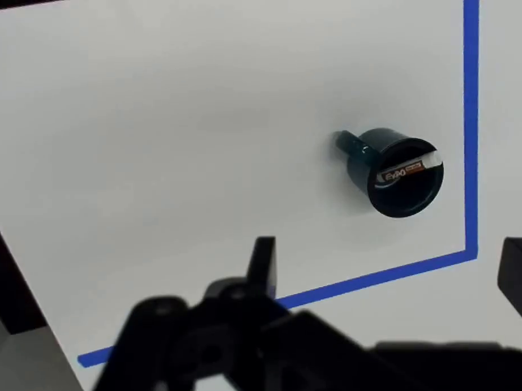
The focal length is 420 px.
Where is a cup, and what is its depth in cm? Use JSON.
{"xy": [404, 201], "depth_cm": 53.7}
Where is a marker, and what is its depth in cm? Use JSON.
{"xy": [410, 167], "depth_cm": 51.4}
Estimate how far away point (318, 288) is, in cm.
66.1
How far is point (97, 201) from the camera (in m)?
0.528
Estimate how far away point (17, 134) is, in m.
0.478
